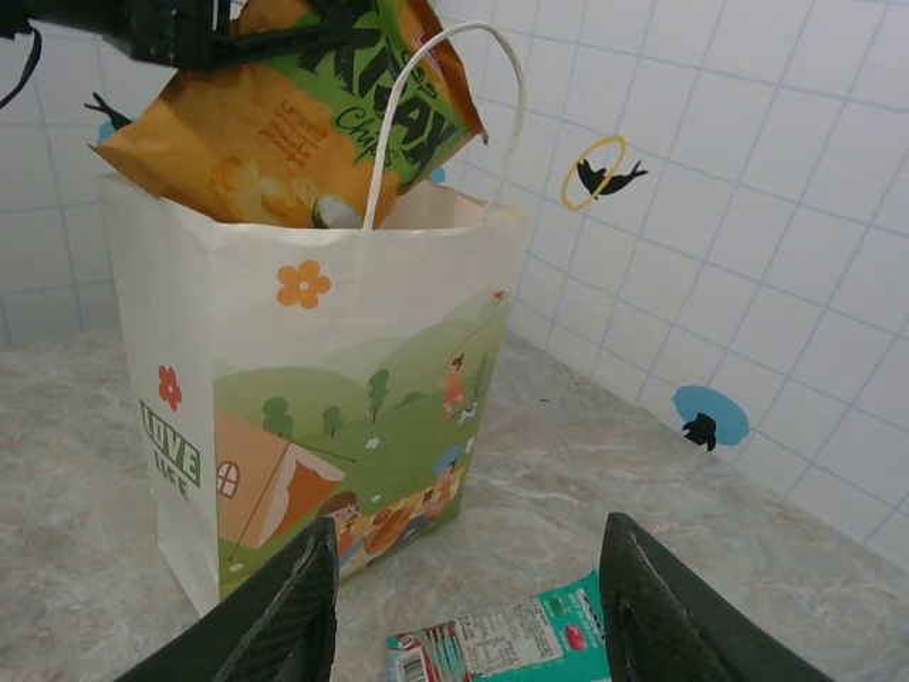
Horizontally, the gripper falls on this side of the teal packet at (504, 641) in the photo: left
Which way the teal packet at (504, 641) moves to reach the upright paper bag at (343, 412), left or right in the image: left.
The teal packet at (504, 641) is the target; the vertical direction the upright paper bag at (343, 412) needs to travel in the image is down.
